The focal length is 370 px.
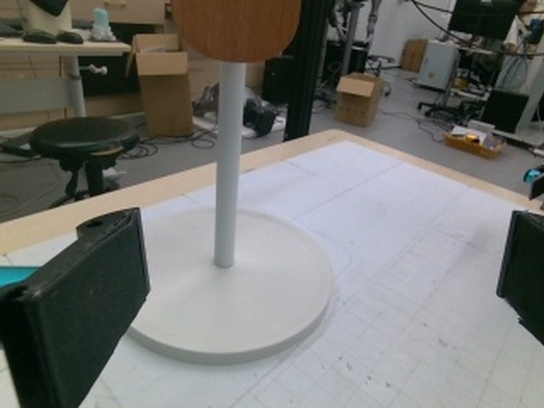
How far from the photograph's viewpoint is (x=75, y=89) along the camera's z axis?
68.91 inches

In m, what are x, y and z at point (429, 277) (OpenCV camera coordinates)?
(0.168, 0.079, 0.386)

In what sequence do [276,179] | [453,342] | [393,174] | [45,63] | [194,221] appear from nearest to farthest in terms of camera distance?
[453,342] < [194,221] < [276,179] < [393,174] < [45,63]

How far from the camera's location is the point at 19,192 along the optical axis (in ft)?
5.376

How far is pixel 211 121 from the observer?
2620 mm

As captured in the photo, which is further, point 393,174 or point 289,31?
point 393,174

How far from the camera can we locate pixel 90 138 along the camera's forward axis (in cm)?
112.0

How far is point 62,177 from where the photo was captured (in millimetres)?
1798

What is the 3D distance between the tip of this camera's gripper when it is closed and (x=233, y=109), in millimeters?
190

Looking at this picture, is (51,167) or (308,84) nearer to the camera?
(308,84)

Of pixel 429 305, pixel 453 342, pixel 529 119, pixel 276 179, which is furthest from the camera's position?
pixel 529 119

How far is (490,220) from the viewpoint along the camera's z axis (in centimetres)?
51.6

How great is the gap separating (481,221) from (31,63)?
2000 millimetres

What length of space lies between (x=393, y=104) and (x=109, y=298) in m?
4.212

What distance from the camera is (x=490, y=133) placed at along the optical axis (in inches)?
115.39

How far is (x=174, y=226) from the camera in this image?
1.311 feet

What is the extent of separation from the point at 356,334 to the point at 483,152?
286.6cm

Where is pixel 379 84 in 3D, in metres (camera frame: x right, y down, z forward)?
(0.876, -0.969, 2.948)

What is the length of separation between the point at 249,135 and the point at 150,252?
88.17 inches

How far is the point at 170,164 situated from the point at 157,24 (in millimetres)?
1188

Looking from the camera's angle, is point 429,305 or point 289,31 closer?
point 289,31

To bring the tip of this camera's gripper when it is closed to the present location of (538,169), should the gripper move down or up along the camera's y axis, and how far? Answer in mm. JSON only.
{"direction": "up", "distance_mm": 45}

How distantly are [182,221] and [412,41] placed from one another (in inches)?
230.38

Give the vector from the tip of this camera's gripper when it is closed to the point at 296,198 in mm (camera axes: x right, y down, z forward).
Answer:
(21, -16, 398)

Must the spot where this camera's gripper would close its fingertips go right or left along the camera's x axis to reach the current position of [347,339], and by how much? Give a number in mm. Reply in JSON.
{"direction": "right", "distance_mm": 49}

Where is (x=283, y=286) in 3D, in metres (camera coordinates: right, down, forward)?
(0.011, 0.075, 0.337)

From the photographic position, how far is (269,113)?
2548 millimetres
